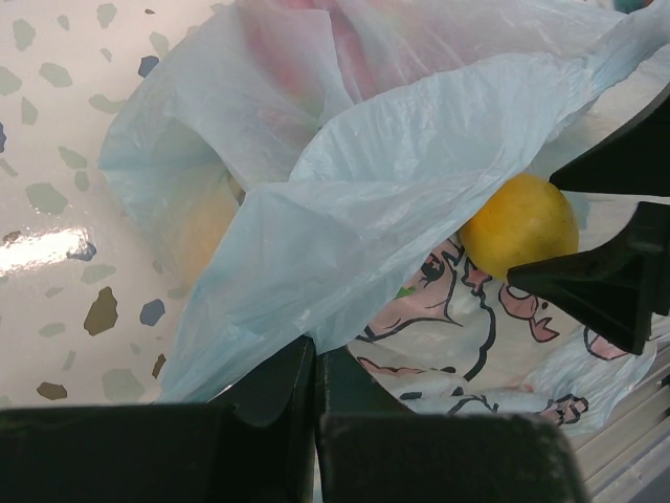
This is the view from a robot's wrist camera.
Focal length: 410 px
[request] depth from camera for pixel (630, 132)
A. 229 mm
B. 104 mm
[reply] A
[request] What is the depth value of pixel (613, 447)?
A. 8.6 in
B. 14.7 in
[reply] B
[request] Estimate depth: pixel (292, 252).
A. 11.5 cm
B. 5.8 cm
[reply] A
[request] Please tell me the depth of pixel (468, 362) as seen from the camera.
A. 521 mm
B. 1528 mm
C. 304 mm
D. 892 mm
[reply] C
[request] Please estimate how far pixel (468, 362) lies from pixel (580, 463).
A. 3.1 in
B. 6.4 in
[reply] B
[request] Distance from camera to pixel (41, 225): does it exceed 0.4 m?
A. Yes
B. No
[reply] B
